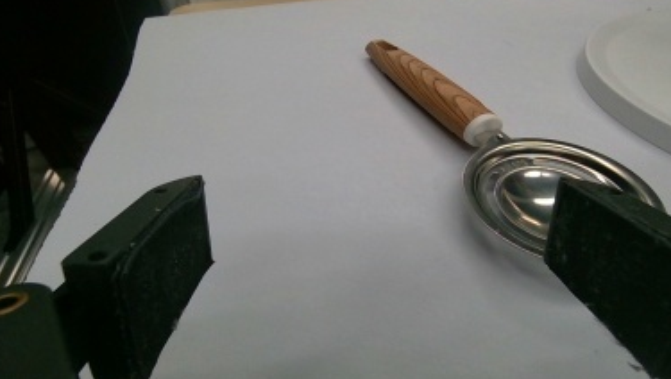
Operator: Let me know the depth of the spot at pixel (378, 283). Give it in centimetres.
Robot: 14.4 cm from the camera.
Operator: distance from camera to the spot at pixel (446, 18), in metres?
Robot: It's roughly 0.325 m from the lens.
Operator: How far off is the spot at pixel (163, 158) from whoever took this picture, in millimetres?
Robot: Roughly 202 mm.
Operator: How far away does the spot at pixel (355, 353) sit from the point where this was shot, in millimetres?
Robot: The camera is 126 mm from the spot at pixel (355, 353).
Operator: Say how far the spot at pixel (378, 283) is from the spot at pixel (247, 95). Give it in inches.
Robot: approx 6.1 in
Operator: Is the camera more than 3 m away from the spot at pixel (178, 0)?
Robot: No
